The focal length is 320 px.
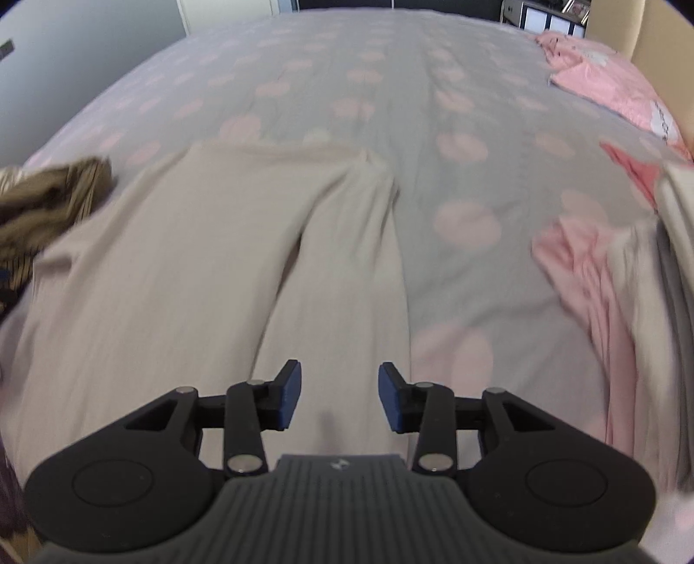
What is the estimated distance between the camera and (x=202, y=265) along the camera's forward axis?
0.980ft

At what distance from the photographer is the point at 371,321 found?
0.842ft

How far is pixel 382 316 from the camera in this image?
25.9 cm

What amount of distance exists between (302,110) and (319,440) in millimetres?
462

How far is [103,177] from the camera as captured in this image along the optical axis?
1.226 ft

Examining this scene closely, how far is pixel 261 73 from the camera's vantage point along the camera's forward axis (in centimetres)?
58.1

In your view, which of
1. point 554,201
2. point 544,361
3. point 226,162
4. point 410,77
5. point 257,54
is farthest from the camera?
point 257,54

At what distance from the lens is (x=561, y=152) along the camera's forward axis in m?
0.378

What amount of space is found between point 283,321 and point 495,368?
0.569 feet

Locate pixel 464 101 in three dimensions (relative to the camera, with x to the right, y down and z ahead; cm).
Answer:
(21.0, -32.4, 45.7)

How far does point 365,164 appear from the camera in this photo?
0.363 meters

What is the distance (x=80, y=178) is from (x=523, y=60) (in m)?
1.065

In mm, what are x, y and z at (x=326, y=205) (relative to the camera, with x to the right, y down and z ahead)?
(-15, -90, 329)

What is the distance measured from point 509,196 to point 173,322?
0.375 m

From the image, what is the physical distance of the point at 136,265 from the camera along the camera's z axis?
0.306 meters

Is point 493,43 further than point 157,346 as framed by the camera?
Yes

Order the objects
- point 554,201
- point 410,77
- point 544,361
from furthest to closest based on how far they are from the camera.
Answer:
1. point 410,77
2. point 554,201
3. point 544,361

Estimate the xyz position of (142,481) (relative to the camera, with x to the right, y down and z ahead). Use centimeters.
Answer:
(-3.8, 3.6, 4.5)

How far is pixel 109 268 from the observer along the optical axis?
308mm

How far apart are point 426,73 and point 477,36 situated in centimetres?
53.4

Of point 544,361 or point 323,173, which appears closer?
point 544,361

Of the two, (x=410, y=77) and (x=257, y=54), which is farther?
(x=257, y=54)

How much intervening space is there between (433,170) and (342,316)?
0.712ft
